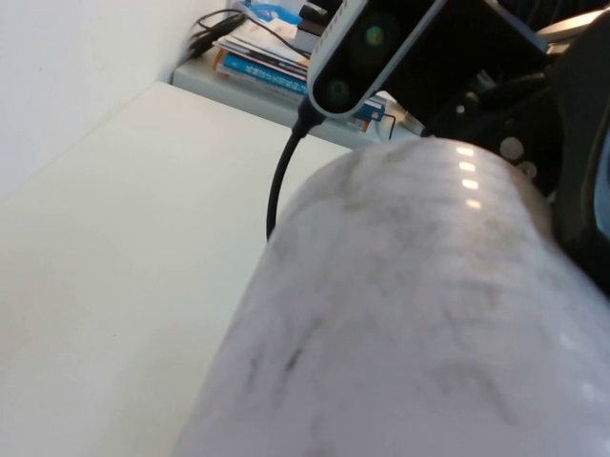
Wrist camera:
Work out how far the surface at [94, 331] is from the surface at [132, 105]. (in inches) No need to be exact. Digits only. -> 19
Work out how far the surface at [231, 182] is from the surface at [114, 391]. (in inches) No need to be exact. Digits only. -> 15
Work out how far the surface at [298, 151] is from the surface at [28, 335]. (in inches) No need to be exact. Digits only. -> 22
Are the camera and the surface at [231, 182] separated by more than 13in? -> Yes
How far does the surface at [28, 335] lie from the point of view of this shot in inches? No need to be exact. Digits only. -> 18
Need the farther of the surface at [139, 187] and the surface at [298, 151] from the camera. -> surface at [298, 151]
